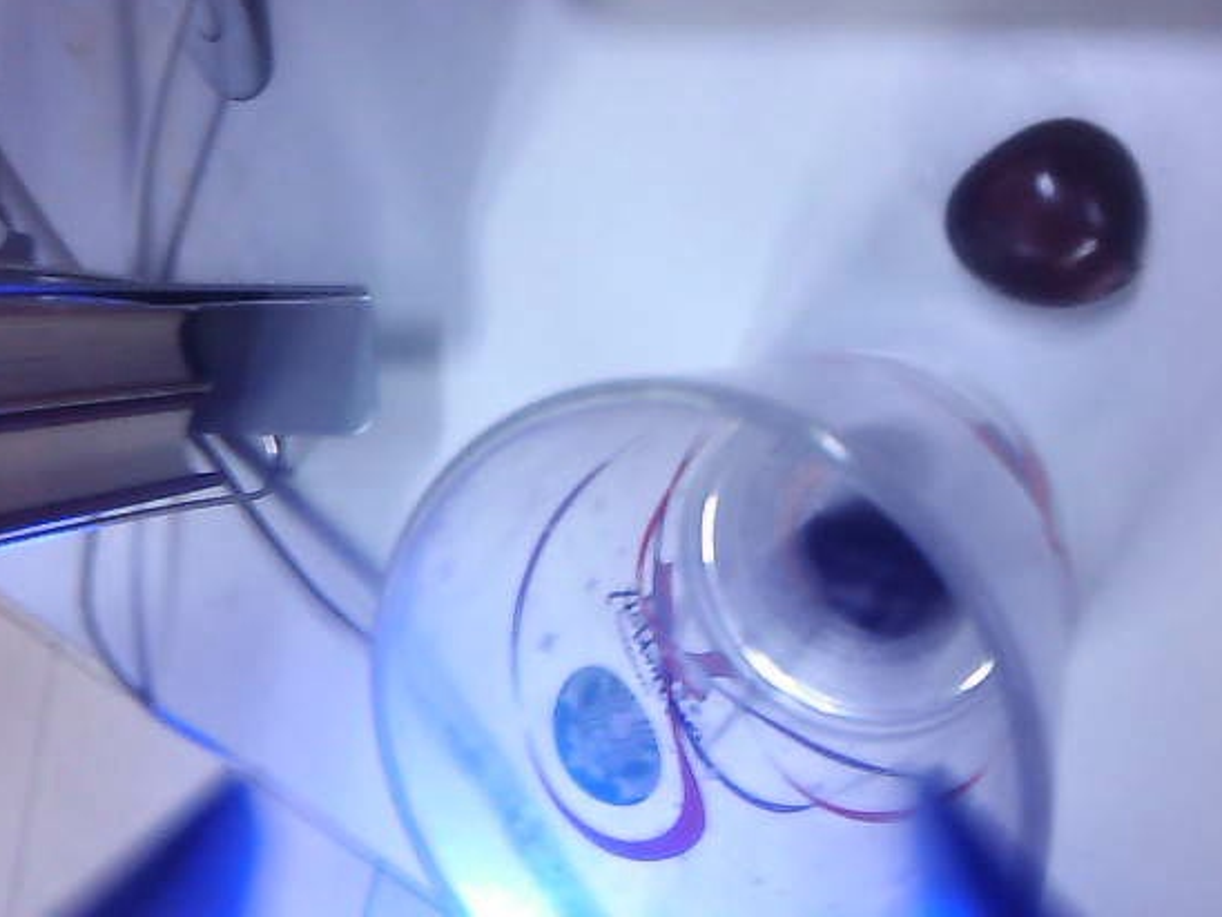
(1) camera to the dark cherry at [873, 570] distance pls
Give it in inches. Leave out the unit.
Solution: 7.4
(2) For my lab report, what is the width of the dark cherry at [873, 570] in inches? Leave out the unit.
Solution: 1.1
